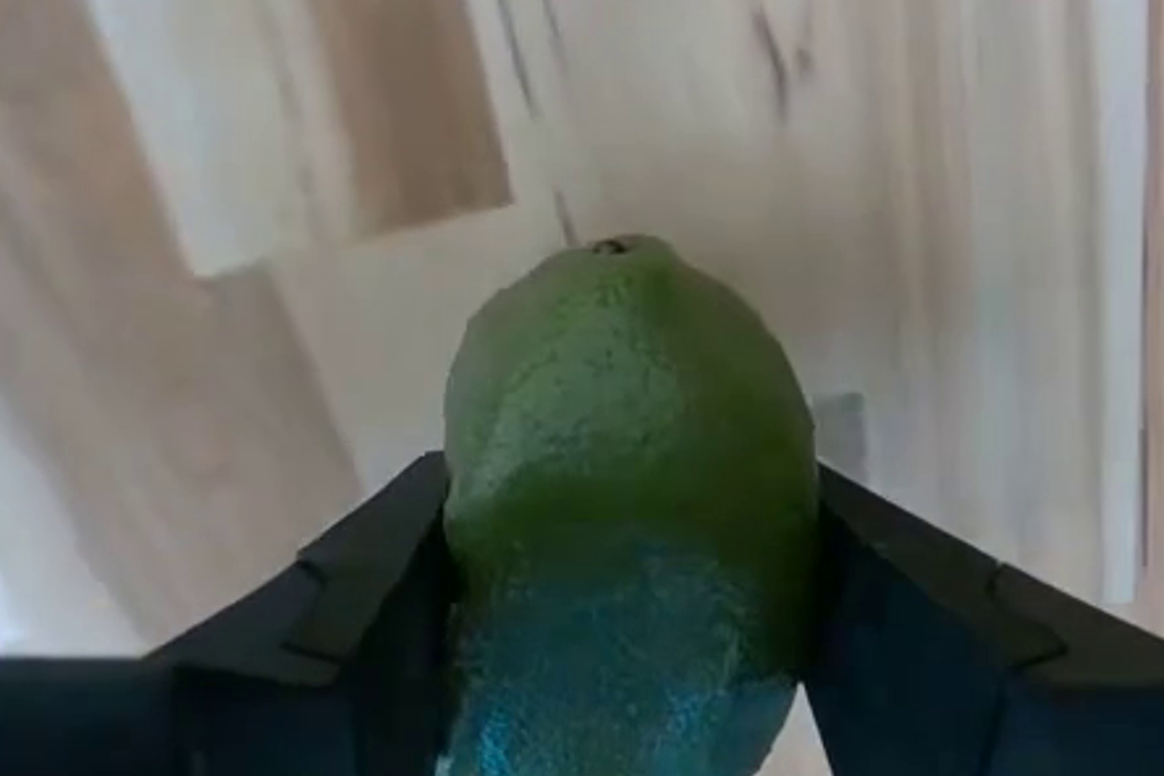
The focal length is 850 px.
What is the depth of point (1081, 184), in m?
0.12
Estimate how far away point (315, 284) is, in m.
0.12
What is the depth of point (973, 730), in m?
0.06
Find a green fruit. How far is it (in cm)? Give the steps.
Location: (630, 420)
Edges: (444, 523), (813, 527)
Span in the image = sqrt((813 - 444)^2 + (527 - 523)^2) = 369 px
True span ≈ 3.7 cm
Distance from the camera = focal length * true span / span in the image = 850 * 3.7 / 369 = 8.5 cm
